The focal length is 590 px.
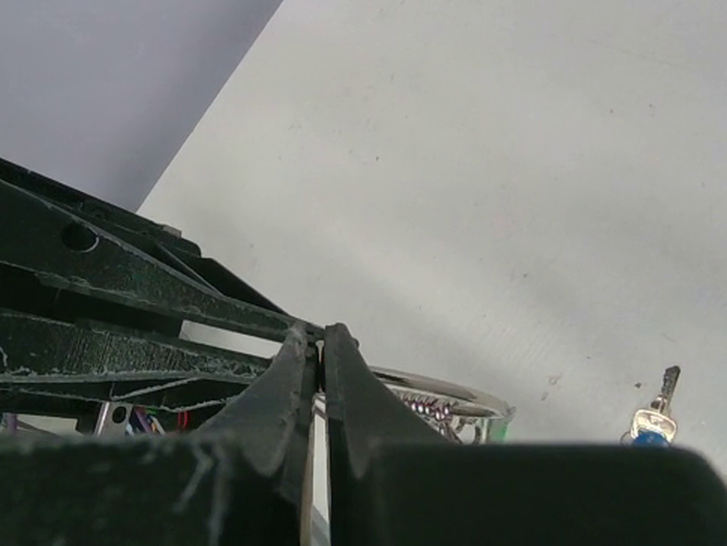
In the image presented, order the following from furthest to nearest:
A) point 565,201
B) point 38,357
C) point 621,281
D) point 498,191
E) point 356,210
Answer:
point 356,210
point 498,191
point 565,201
point 621,281
point 38,357

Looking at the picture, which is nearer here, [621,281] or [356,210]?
[621,281]

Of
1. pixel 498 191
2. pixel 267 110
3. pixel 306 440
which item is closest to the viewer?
pixel 306 440

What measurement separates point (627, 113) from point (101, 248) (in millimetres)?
423

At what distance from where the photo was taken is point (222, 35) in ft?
2.516

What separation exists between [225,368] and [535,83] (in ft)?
1.427

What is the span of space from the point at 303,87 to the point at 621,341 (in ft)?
1.429

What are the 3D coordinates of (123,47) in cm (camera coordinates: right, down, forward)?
(-29.5, -27.7, 69.3)

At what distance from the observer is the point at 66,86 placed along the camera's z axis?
2.216ft

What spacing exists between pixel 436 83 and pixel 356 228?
159mm

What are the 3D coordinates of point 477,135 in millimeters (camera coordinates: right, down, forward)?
(100, -121, 518)

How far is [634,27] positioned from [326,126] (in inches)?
11.74

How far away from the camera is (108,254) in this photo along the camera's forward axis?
0.152 metres

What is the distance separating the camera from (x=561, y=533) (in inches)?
1.25

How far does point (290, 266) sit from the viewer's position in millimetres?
584

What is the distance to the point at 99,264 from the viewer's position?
15.1cm

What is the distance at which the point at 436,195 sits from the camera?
1.708ft

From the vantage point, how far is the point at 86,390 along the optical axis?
15.6 cm

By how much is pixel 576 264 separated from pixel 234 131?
0.441 meters

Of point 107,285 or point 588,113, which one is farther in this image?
point 588,113

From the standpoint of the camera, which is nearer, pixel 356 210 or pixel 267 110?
pixel 356 210

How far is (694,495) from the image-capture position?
0.034 metres

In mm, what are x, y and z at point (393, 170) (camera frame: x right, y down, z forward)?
(28, -97, 555)
